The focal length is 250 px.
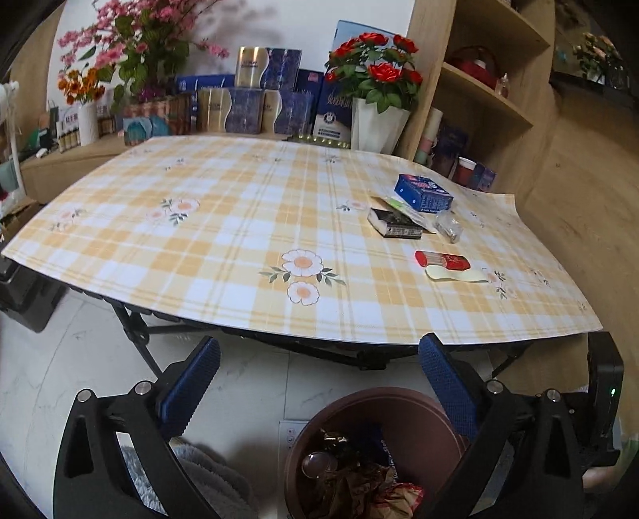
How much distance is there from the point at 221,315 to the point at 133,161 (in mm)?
456

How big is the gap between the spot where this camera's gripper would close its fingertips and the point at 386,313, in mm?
96

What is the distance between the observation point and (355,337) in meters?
0.180

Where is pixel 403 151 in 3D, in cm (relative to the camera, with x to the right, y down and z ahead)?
(26.1, -34.6, 66.0)

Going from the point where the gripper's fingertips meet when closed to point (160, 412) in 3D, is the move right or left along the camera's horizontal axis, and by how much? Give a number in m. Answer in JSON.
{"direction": "left", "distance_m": 0.049}

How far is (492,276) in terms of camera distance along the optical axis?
0.955 ft

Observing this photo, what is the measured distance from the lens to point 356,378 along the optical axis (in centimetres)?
66.4

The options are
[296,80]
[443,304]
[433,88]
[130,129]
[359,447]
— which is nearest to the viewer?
[443,304]

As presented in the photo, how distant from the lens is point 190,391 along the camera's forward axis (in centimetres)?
7.4

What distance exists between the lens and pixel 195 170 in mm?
365

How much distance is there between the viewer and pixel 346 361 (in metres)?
0.344

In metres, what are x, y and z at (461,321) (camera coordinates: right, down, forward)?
(0.145, 0.056, 0.214)

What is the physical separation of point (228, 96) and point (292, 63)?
240 millimetres

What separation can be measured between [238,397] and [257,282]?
50.6 cm

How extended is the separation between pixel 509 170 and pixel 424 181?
1.875 ft

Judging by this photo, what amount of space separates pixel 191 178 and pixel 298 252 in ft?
0.784

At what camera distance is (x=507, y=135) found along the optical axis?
62.8 centimetres

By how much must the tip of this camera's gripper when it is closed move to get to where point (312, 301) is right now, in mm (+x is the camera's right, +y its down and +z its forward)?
(-4, -6, 70)

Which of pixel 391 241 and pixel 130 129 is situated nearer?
pixel 391 241

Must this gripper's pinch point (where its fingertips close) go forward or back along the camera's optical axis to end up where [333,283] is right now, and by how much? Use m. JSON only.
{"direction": "forward", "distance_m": 0.090}

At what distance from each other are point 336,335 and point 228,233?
15.4 centimetres

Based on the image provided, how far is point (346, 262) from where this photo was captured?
0.249 m

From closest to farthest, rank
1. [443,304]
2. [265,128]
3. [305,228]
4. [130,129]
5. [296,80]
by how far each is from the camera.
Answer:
[443,304], [305,228], [130,129], [296,80], [265,128]

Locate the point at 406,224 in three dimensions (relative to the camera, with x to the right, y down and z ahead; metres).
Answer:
(0.115, -0.054, 0.302)

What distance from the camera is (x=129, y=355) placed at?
21.13 inches

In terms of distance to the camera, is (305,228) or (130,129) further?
(130,129)

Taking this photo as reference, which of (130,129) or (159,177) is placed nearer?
(159,177)
